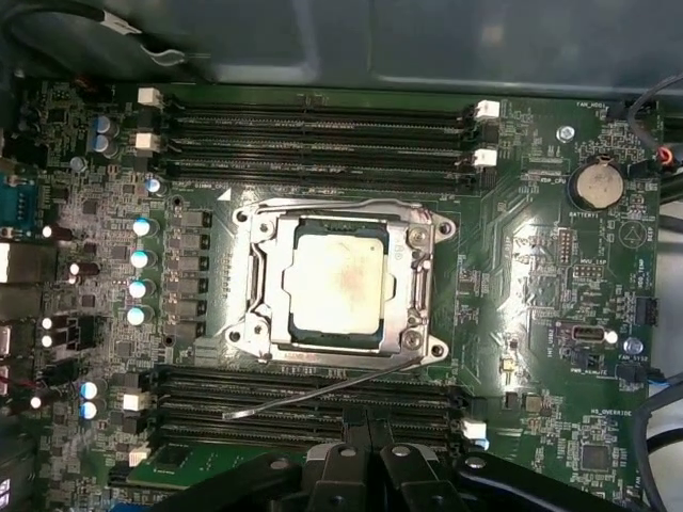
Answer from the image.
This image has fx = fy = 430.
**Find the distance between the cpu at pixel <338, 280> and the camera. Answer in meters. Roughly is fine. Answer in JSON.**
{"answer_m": 0.19}

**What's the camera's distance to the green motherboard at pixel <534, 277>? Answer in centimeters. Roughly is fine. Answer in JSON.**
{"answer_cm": 19}

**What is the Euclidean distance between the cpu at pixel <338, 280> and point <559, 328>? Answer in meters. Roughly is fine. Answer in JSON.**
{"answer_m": 0.10}

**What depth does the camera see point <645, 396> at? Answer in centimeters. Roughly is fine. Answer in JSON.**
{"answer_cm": 19}

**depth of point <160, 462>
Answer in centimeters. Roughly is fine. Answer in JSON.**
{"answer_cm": 18}

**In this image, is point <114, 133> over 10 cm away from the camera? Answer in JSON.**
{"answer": true}

